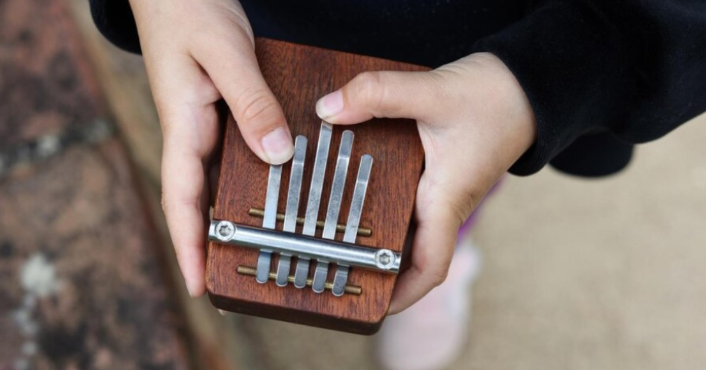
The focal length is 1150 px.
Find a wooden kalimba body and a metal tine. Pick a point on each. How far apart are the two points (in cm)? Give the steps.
Wooden kalimba body: at (315, 204), depth ≈ 48.7 cm
Metal tine: at (314, 199), depth ≈ 48.7 cm
Offset in the image plane ≈ 0.2 cm
Depth offset = 48.7 - 48.7 = 0.0 cm
Straight-line distance = sqrt(offset in the image plane^2 + depth offset^2) = sqrt(0.2^2 + 0.0^2) = 0.2 cm
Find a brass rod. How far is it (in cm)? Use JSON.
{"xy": [290, 280], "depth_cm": 48.1}
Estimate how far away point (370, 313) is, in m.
0.48
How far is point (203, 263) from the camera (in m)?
0.50
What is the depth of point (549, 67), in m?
0.49
